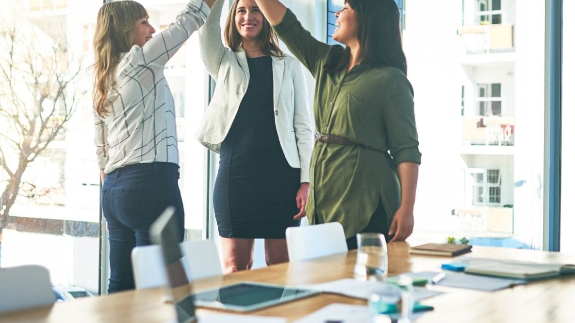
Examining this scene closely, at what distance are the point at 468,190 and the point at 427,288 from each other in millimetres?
3439

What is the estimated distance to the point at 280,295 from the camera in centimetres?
173

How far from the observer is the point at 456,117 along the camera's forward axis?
527cm

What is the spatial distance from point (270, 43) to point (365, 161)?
961 millimetres

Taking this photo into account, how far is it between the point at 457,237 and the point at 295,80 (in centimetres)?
227

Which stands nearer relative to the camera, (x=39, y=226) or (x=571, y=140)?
(x=39, y=226)

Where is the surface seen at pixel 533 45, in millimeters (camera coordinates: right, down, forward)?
(1584, -749, 4951)

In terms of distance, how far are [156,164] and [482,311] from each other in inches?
59.7

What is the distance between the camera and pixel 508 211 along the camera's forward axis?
16.7 feet

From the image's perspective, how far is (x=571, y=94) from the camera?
4.88 m

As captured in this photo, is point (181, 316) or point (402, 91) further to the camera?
point (402, 91)

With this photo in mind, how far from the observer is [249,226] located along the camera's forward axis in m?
3.33

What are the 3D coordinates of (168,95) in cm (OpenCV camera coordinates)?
(-46, -26, 294)

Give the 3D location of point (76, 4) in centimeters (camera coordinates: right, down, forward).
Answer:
(-112, -84, 401)

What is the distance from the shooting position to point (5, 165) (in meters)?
3.51

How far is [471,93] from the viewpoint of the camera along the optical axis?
520 centimetres

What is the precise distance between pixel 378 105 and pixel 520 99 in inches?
99.1

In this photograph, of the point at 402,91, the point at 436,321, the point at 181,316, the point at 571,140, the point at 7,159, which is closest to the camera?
the point at 181,316

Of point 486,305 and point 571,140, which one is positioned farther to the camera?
point 571,140

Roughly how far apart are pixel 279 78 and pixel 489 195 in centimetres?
229

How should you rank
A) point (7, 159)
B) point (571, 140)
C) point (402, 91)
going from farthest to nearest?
point (571, 140)
point (7, 159)
point (402, 91)

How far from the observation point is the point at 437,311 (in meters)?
1.64

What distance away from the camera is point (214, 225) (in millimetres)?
5093
